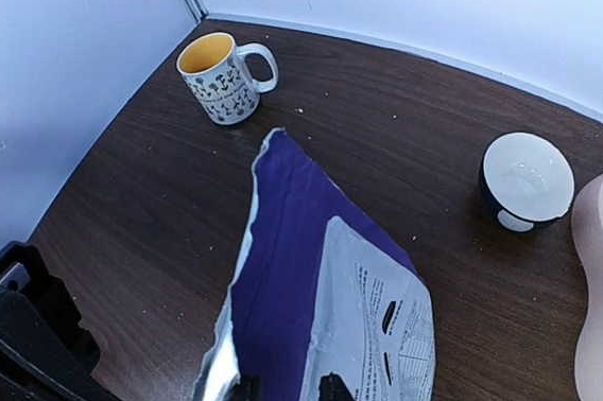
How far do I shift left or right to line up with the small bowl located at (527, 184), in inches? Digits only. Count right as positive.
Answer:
11.2
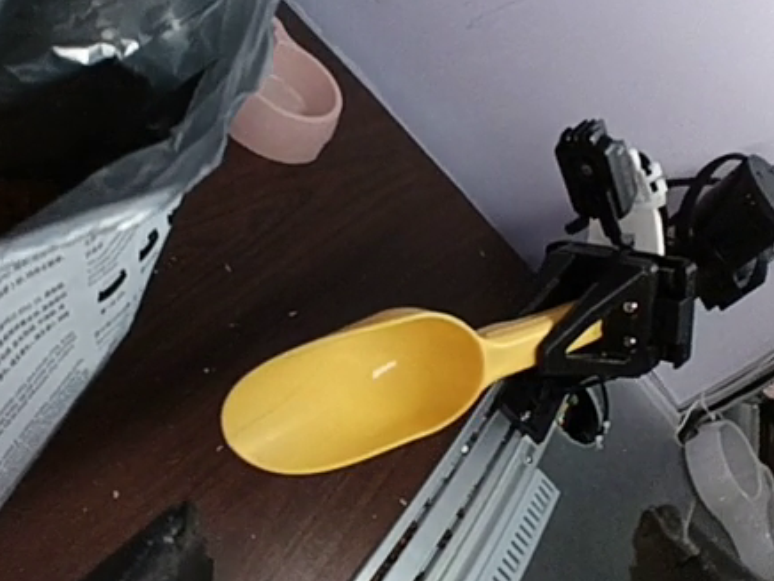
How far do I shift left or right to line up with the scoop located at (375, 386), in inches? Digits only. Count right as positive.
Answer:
-0.8
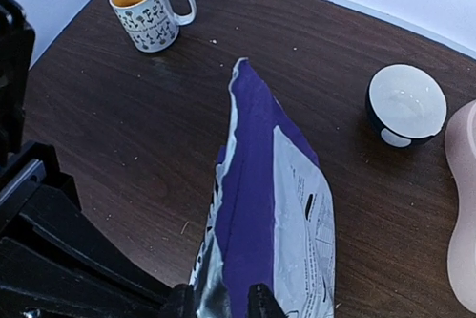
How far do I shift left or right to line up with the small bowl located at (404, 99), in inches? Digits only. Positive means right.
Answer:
10.4
